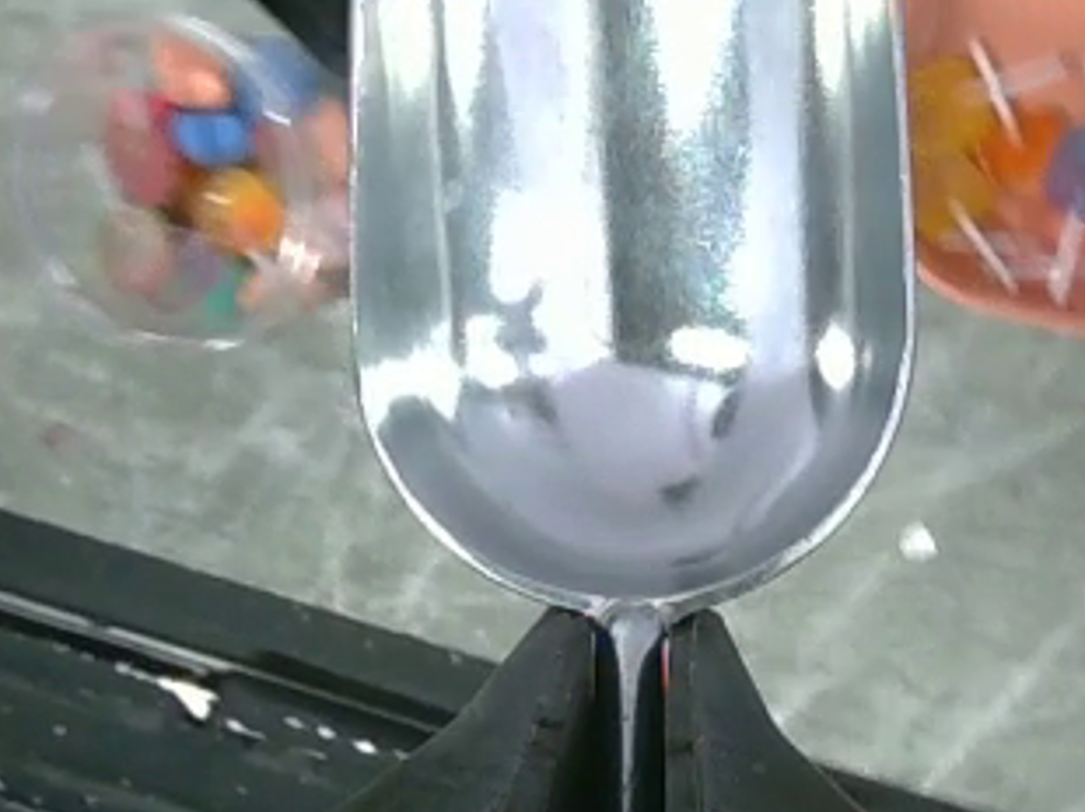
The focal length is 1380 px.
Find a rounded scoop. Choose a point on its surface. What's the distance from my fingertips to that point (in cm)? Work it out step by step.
Where the fingertips would meet: at (631, 643), depth ~ 14.9 cm
Rounded scoop: at (635, 215), depth ~ 12.1 cm
Forward = object depth - fingertip depth = 12.1 - 14.9 = -2.8 cm
Right of the fingertips ~ 0.1 cm
Down from the fingertips ~ -4.1 cm
Straight-line distance = sqrt(forward**2 + right**2 + down**2) = sqrt((-2.8)**2 + 0.1**2 + (-4.1)**2) = 5.0 cm
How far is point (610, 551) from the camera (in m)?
0.13
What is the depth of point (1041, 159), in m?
0.33
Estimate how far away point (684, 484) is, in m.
0.13
